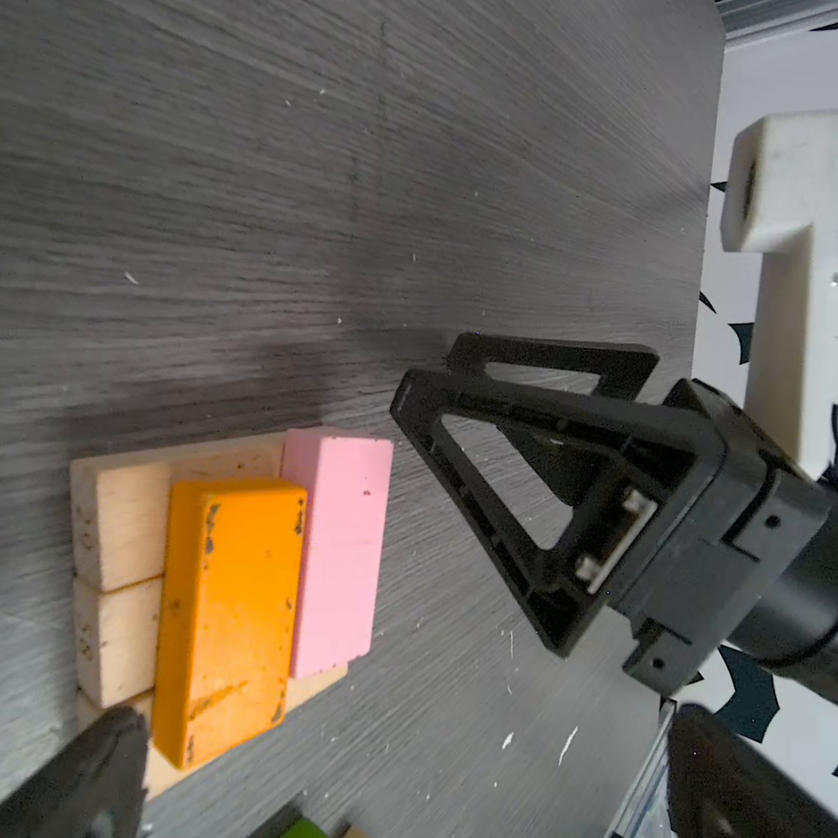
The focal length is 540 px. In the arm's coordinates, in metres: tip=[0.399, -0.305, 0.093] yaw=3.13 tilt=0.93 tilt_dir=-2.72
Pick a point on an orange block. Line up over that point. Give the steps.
Orange block: at (237, 523)
Where the gripper would land: (230, 650)
Error right in the picture ≈ 0.003 m
Error up in the picture ≈ 0.027 m
Picture right, in the arm's axes = (cos(yaw), sin(yaw)) = (cos(3.13), sin(3.13)) = (-1.000, 0.012)
Picture up, in the arm's axes = (-sin(yaw), cos(yaw)) = (-0.012, -1.000)
Move = error right · picture right + error up · picture up = 0.003 · (-1.000, 0.012) + 0.027 · (-0.012, -1.000) = (-0.003, -0.027) m
Goal = tip + move = (0.399, -0.305) + (-0.003, -0.027) = (0.396, -0.332) m
Distance to move = √((-0.003)² + (-0.027)²) = 0.027 m
Lined up before moving (within 0.02 m)? 0.027 ≥ 0.02, so no
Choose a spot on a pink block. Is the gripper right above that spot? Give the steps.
Pink block: at (340, 462)
Where the gripper would land: (230, 650)
Error right in the picture ≈ 0.035 m
Error up in the picture ≈ 0.035 m
Picture right, in the arm's axes = (cos(yaw), sin(yaw)) = (cos(3.13), sin(3.13)) = (-1.000, 0.012)
Picture up, in the arm's axes = (-sin(yaw), cos(yaw)) = (-0.012, -1.000)
Move = error right · picture right + error up · picture up = 0.035 · (-1.000, 0.012) + 0.035 · (-0.012, -1.000) = (-0.035, -0.035) m
Goal = tip + move = (0.399, -0.305) + (-0.035, -0.035) = (0.364, -0.340) m
Distance to move = √((-0.035)² + (-0.035)²) = 0.049 m
Lined up (within 0.02 m)? 0.049 ≥ 0.02, so no
